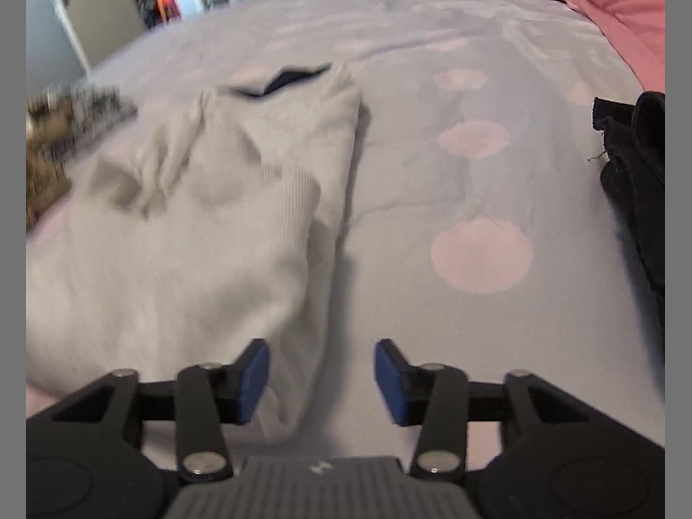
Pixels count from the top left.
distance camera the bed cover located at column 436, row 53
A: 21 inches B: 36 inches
A
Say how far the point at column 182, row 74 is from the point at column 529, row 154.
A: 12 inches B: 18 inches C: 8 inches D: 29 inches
D
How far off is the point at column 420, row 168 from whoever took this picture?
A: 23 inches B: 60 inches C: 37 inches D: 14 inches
D
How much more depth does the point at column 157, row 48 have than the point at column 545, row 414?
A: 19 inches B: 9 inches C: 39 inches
C
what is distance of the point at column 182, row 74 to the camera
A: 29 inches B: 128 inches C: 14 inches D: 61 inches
A
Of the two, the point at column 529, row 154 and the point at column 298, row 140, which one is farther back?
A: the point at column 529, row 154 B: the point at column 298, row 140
B
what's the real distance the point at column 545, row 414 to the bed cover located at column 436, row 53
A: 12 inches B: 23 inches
B
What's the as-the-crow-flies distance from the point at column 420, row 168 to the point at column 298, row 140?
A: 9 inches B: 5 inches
B
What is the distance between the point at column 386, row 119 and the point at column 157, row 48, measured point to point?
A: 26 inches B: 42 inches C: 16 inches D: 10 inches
B
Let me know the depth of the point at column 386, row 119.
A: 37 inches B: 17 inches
B
